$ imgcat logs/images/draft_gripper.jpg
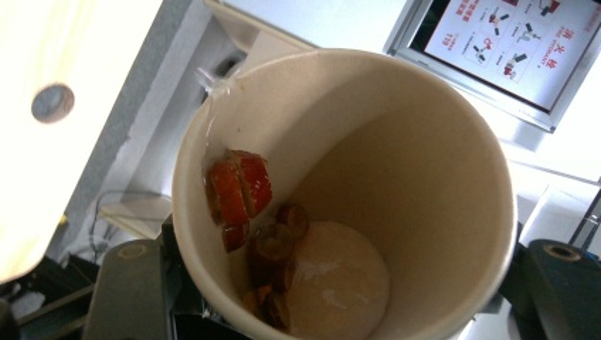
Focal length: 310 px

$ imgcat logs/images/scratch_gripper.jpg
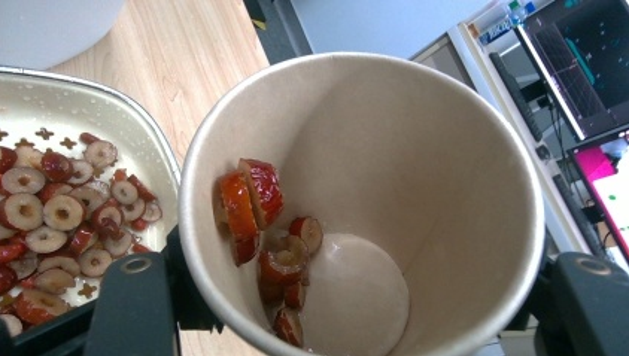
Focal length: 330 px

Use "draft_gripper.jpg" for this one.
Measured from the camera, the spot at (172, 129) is 1.76 m away.
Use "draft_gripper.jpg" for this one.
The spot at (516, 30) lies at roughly 1.37 m from the camera.
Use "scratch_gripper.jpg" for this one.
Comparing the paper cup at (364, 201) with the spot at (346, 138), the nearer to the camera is the spot at (346, 138).
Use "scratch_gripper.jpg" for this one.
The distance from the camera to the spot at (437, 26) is 1.32 m.
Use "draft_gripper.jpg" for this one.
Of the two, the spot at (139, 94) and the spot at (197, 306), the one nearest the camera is the spot at (197, 306).
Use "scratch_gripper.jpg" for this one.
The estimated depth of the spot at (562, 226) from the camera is 1.11 m.
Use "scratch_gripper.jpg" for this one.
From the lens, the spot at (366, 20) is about 1.49 m away.
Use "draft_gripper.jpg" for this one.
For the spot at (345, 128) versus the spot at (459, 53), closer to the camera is the spot at (345, 128).
